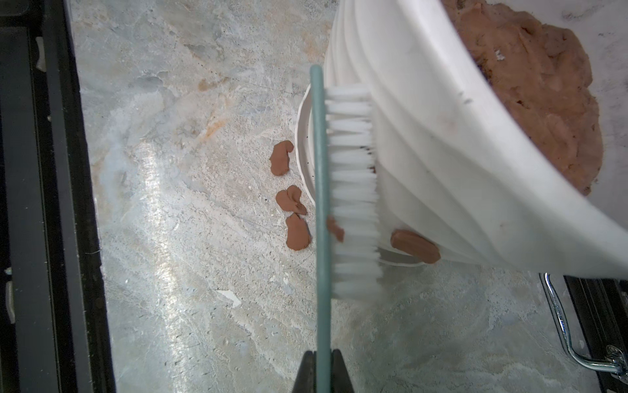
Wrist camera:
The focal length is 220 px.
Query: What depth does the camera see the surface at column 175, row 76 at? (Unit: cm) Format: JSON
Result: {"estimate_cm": 18.8}
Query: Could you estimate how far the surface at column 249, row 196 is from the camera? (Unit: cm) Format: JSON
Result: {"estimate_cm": 19.6}
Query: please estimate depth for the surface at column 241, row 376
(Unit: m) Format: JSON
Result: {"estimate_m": 0.188}
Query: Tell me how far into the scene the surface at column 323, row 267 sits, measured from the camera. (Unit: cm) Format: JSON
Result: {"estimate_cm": 8.1}
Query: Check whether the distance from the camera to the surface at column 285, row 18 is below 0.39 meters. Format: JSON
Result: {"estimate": true}
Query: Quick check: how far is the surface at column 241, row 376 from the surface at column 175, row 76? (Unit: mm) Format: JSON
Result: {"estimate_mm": 246}
